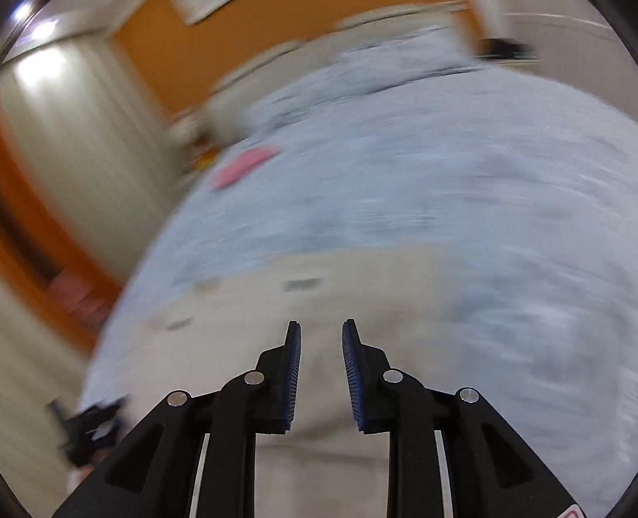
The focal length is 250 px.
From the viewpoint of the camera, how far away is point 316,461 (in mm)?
145

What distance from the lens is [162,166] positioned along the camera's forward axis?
5.378 feet

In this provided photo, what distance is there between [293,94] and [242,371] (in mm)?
1290

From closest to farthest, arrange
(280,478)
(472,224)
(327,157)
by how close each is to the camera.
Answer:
(280,478)
(472,224)
(327,157)

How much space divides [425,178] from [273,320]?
0.954 ft

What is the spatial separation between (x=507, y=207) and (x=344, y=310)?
0.745 feet

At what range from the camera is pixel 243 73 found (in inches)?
50.64

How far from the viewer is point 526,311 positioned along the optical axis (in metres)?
0.156

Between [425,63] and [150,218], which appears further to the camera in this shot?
[150,218]

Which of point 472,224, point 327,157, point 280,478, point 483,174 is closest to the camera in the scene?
point 280,478

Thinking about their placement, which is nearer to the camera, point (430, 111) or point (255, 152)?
point (430, 111)

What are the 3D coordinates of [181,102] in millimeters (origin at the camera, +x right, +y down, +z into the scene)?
(-1136, -1312, 1597)

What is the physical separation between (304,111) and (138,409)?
1.257m

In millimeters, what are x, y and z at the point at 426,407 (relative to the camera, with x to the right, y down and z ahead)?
(33, 45, 62)

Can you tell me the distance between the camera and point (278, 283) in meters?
0.328

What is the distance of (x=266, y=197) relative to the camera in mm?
557

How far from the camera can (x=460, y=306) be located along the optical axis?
0.637 ft

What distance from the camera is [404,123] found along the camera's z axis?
53.5cm

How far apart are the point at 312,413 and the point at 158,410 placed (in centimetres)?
14.8

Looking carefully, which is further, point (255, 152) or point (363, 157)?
point (255, 152)

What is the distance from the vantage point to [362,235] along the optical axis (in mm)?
319

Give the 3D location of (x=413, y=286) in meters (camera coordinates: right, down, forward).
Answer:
(0.091, 0.026, 0.232)

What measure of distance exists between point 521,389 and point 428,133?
48.9cm
